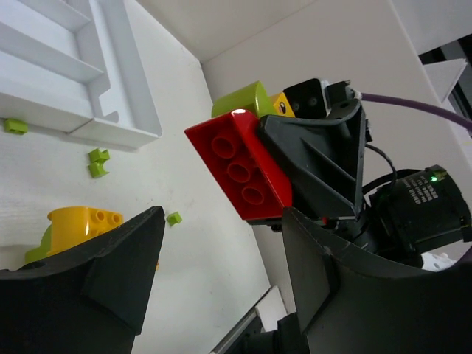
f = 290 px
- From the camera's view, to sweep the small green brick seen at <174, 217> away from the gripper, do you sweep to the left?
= yes
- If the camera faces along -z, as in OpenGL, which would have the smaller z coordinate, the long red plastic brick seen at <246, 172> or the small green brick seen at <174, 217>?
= the small green brick
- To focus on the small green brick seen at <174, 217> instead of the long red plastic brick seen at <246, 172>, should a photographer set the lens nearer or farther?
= farther
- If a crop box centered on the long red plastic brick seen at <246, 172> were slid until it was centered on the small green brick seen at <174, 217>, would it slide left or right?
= left
